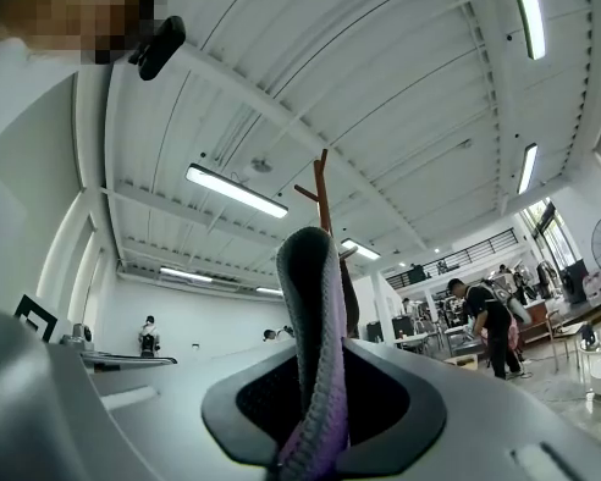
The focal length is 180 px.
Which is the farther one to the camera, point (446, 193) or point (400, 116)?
point (446, 193)

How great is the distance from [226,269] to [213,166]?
2.777 metres

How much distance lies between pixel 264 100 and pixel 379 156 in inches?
52.38

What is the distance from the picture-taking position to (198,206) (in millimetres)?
2537

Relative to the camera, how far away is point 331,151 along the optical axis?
1743 millimetres

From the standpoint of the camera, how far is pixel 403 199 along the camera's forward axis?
8.121ft

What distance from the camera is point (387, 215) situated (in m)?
2.574

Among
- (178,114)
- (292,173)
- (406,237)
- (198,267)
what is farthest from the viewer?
(198,267)

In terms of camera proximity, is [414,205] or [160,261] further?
[160,261]

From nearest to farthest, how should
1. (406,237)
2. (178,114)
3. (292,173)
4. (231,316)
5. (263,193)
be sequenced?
(178,114) → (292,173) → (263,193) → (406,237) → (231,316)

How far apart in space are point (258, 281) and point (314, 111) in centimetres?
397.1

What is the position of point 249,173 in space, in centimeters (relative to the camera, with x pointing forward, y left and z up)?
(170.9, 48.8, 62.9)

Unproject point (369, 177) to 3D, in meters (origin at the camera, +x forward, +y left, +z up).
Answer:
(2.148, -0.847, 0.802)

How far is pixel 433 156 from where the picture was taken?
5.904ft

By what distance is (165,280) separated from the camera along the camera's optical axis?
397.6cm

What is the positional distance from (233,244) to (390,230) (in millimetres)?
2972

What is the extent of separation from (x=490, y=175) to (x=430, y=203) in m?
1.109

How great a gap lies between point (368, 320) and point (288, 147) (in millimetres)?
4150

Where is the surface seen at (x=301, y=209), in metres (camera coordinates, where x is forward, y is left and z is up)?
(2.674, -0.005, 0.454)

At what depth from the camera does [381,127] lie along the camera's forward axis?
5.166 feet

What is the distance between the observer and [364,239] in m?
3.499

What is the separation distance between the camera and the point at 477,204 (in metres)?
2.481

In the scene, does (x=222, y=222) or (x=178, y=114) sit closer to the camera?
(x=178, y=114)
